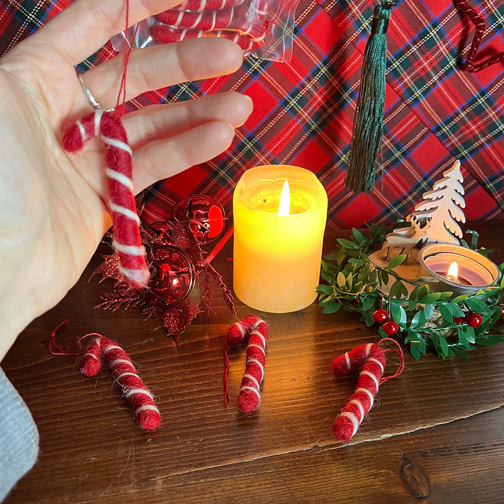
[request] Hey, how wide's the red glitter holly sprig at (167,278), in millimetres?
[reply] approx. 65 mm
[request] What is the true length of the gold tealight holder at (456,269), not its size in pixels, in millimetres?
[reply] approx. 40 mm
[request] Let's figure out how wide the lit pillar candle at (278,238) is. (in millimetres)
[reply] approx. 43 mm
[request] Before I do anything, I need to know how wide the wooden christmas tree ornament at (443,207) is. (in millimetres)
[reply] approx. 23 mm
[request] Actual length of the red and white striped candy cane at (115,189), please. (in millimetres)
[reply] approx. 76 mm
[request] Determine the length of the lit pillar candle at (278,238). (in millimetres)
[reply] approx. 73 mm
